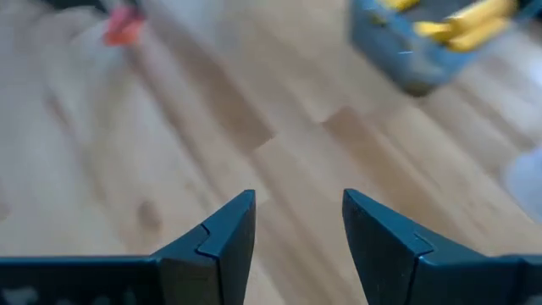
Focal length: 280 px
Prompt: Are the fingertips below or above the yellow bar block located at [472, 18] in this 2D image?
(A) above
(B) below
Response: (B)

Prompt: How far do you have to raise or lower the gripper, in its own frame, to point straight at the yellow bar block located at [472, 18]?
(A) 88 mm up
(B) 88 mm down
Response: (A)

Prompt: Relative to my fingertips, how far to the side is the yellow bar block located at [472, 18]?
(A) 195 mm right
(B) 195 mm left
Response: (A)

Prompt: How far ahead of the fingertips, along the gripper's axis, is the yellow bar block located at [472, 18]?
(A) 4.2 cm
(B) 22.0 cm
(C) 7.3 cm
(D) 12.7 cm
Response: (B)

